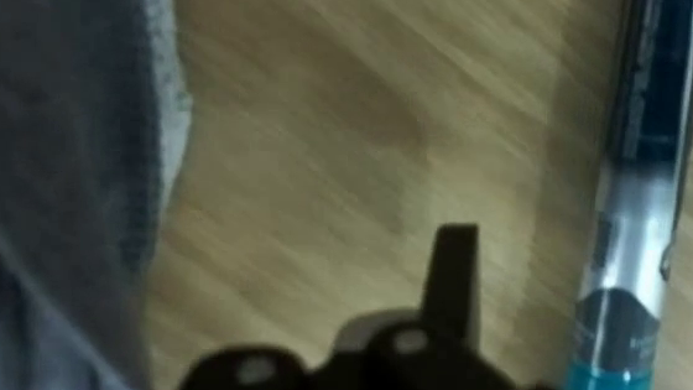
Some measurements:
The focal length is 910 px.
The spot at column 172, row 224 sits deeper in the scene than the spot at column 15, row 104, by 0.049 meters.
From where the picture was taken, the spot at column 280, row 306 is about 0.178 meters away.
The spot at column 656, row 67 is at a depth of 0.141 meters.
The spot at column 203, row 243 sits 0.174 meters from the camera.
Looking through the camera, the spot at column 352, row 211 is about 0.170 meters away.
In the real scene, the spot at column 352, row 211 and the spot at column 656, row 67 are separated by 0.061 meters, point to point.
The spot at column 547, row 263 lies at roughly 0.171 meters from the camera.
